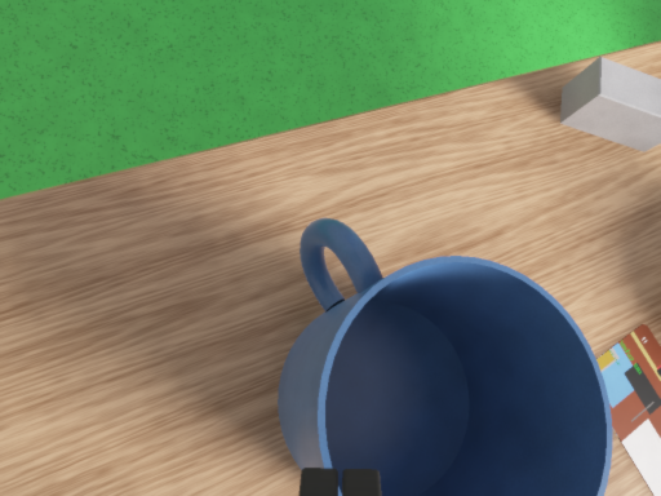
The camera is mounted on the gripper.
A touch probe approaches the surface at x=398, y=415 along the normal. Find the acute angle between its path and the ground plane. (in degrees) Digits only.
90
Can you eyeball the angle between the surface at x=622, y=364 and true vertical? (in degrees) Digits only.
90
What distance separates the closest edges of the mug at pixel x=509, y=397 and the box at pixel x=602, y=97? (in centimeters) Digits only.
15.1
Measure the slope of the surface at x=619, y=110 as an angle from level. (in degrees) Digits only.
89
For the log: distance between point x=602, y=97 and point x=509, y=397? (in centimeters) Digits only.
17.3
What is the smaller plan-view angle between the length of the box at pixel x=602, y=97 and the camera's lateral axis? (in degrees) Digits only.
12
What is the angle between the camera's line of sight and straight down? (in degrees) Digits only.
20
